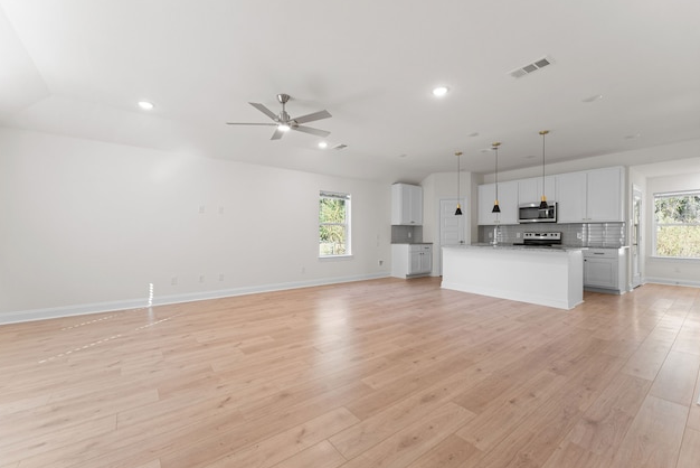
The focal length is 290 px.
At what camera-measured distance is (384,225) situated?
26.7 ft

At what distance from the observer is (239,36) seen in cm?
245

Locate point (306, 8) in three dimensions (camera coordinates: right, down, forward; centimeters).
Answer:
(-32, -168, 215)

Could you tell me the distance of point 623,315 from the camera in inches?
167

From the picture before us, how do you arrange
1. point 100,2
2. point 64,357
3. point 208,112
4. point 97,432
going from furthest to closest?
point 208,112 > point 64,357 > point 100,2 > point 97,432

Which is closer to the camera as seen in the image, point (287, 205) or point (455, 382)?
point (455, 382)

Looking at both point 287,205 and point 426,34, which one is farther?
point 287,205

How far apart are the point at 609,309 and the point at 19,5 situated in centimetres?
755

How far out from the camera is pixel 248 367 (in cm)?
263

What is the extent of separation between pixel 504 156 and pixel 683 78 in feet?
10.2

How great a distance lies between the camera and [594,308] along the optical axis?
4.63 meters

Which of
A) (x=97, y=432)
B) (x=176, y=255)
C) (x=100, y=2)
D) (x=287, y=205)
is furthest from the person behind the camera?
(x=287, y=205)

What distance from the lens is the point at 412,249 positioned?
7.74 meters

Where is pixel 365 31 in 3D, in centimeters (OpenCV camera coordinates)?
(13, -167, 239)

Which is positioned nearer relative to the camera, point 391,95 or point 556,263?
point 391,95

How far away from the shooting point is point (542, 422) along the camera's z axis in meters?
1.83

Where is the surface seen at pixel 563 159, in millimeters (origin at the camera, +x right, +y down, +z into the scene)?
(4707, -1646, 6390)

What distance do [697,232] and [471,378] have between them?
8.13 meters

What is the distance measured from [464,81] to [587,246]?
204 inches

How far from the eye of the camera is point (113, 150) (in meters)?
4.63

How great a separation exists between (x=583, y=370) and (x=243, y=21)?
408cm

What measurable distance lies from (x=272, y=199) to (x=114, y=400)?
4561 millimetres

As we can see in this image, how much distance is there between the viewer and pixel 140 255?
485 cm
